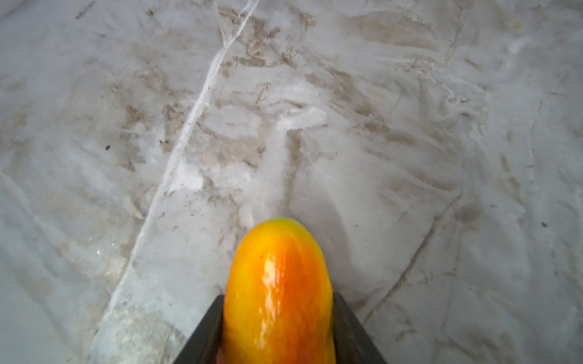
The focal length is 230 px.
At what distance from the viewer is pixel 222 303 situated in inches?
3.39

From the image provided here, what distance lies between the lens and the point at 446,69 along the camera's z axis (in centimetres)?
15.7

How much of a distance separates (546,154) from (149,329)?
0.24m

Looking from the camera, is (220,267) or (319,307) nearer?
(319,307)

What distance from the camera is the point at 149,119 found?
0.13m

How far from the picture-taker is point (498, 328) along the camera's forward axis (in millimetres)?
120

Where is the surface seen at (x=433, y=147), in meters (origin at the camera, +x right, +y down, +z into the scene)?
(0.084, -0.020, 0.141)

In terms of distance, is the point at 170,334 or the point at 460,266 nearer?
the point at 170,334

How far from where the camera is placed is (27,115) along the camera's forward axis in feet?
0.40

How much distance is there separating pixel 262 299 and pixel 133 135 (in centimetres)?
11.1

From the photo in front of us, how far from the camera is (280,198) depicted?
12.4cm

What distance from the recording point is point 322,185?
0.13 metres

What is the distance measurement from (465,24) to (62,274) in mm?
283

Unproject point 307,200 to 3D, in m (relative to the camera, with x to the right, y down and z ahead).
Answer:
(0.008, 0.009, 0.125)

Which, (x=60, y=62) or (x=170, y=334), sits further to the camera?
(x=60, y=62)

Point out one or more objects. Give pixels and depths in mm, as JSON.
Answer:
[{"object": "mango", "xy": [274, 273], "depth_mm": 78}]

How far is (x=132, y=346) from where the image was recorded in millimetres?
101

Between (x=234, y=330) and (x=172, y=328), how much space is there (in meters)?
0.05
